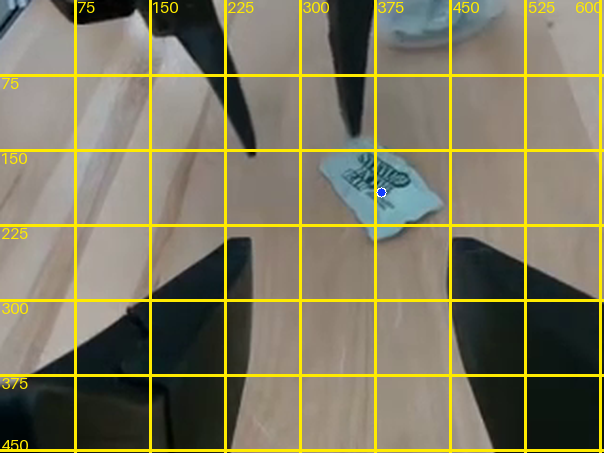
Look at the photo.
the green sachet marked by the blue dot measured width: 3.4 cm
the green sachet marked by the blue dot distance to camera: 27.1 cm
